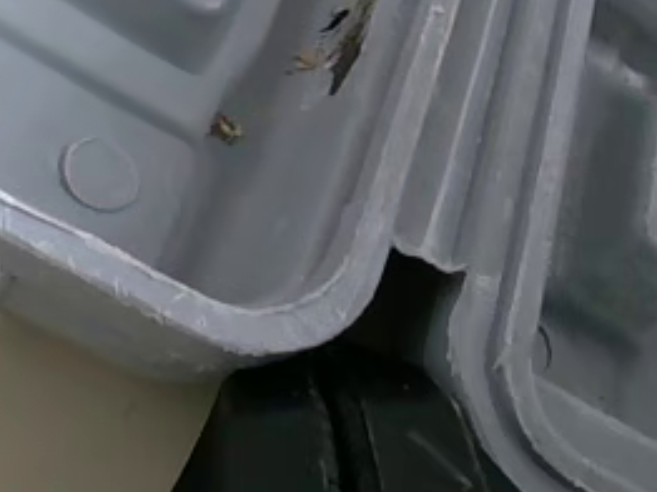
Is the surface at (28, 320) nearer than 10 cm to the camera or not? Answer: yes
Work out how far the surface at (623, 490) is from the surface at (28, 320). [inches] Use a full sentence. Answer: A straight line from the surface at (623, 490) to the surface at (28, 320) would be 2.1 in long.
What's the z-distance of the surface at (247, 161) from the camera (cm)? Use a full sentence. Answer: The depth of the surface at (247, 161) is 10.4 cm.
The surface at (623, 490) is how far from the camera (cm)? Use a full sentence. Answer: Relative to the camera, the surface at (623, 490) sits at a depth of 9.0 cm.
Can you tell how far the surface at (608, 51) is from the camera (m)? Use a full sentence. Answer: The range from the camera to the surface at (608, 51) is 0.142 m.
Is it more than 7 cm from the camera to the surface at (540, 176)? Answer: yes
